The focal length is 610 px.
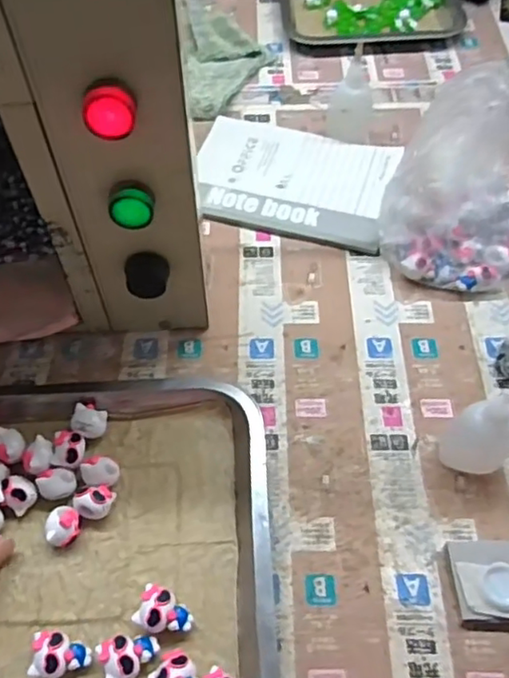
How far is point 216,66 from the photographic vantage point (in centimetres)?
69.5

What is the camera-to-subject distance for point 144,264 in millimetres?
430

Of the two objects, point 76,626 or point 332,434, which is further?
point 332,434

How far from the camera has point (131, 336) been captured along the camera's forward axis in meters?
0.50

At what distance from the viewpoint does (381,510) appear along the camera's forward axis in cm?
41.9

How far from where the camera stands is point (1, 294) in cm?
50.8

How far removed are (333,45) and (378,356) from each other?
0.42 metres

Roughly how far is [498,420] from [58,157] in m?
0.31

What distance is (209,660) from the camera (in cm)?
35.5

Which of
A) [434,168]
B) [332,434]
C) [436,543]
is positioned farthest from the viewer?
[434,168]

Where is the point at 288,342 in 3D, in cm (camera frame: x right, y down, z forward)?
(2.7, 0.4, 50.1)

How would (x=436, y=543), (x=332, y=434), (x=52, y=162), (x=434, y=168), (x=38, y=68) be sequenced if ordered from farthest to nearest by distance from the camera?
(x=434, y=168) → (x=332, y=434) → (x=436, y=543) → (x=52, y=162) → (x=38, y=68)

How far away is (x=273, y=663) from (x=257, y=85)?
0.58m

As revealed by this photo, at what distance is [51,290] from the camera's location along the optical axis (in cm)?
50.9

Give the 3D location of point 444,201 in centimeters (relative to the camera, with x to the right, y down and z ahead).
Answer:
(15.9, -11.3, 52.7)

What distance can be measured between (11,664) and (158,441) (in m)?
0.17

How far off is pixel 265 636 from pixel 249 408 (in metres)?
0.15

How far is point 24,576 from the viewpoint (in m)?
0.38

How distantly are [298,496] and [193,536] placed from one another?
7.8 centimetres

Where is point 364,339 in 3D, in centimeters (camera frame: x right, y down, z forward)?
(8.9, 0.2, 50.2)

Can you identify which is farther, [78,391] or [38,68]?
[78,391]

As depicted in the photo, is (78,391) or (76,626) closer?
(76,626)

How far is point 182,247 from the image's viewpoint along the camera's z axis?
42.8 cm
